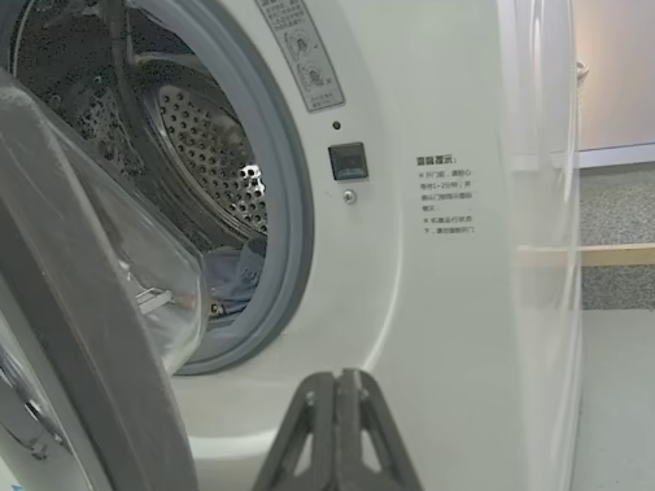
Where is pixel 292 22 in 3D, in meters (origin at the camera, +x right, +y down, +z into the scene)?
(-0.021, -0.130, 0.386)

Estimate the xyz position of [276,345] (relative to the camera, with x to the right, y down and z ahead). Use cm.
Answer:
(-4.2, 8.1, 51.0)

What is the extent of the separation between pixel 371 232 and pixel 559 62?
240 mm

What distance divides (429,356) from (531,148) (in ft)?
0.504

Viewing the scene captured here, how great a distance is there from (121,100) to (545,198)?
23.16 inches

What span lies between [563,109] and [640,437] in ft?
1.564

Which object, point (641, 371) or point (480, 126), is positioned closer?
point (480, 126)

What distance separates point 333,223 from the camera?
437 mm

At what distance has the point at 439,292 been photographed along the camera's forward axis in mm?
406

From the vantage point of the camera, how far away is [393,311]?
424 millimetres

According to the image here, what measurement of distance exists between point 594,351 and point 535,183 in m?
0.656

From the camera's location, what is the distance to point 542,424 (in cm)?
48.5

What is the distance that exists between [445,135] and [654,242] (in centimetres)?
81.1

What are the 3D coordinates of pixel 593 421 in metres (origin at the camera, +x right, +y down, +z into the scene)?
(0.363, 0.242, 0.849)

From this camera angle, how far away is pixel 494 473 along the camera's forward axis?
1.483 feet

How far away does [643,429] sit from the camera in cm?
81.6

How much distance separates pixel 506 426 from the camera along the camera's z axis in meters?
0.431

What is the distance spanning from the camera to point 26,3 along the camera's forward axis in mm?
524

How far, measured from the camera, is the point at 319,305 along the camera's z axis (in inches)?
18.67
